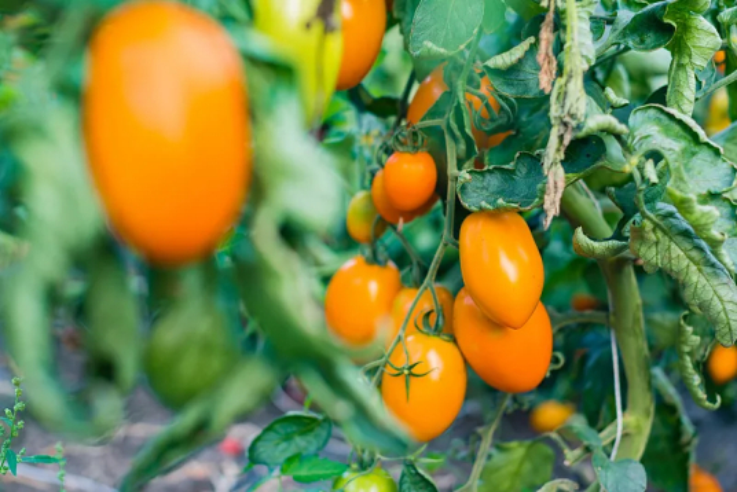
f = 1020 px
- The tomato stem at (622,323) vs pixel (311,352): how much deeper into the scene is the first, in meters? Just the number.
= 0.332
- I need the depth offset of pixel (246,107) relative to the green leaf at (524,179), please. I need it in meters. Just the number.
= -0.175
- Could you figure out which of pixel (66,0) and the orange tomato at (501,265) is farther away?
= orange tomato at (501,265)
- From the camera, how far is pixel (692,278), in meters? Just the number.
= 0.459
